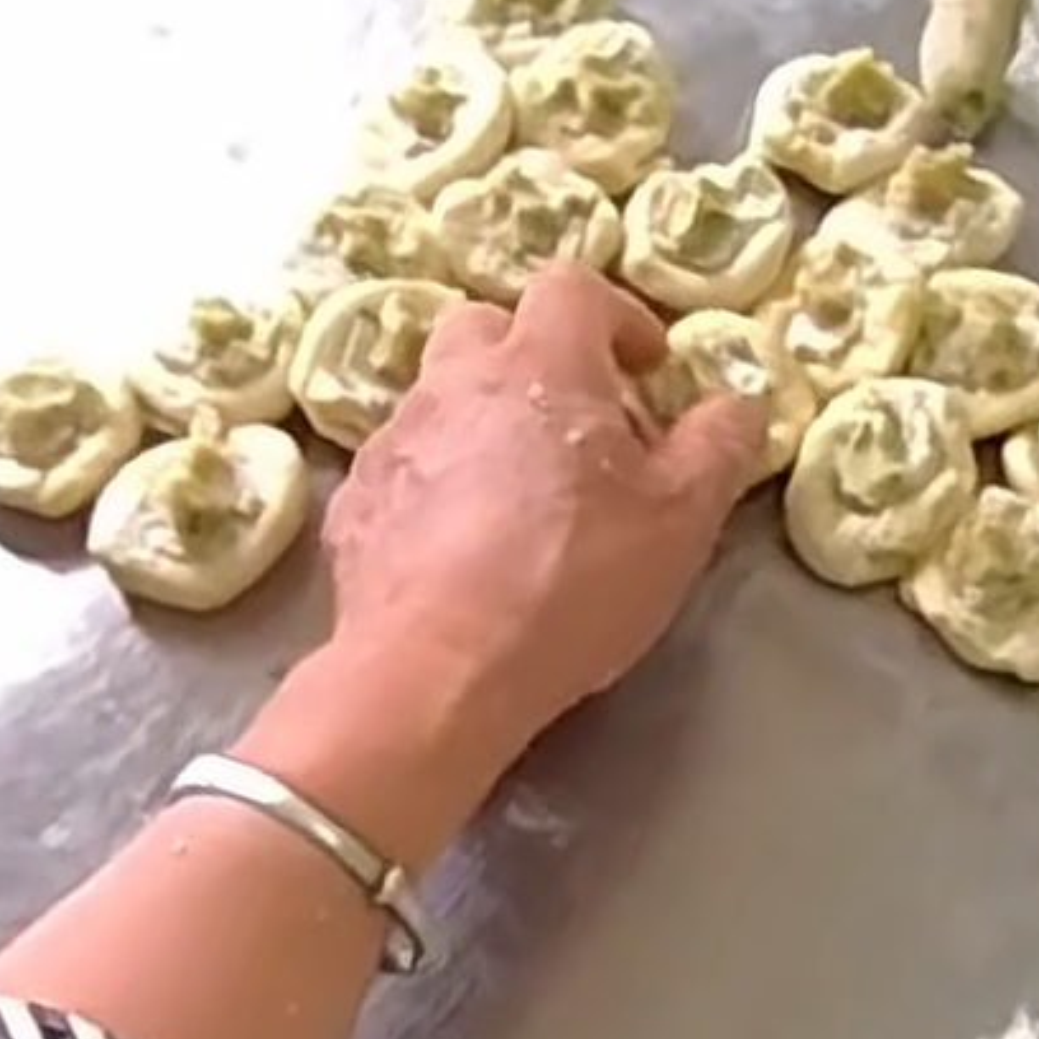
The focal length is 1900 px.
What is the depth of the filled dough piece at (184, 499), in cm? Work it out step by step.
Endpoints: (118, 588), (291, 434)
Actual size ≈ 6.1 cm
Size in the image = √((291 − 118)² + (588 − 434)²) = 232 px
Depth = focal length × actual size / size in the image = 1900 × 6.1 / 232 = 50.0 cm
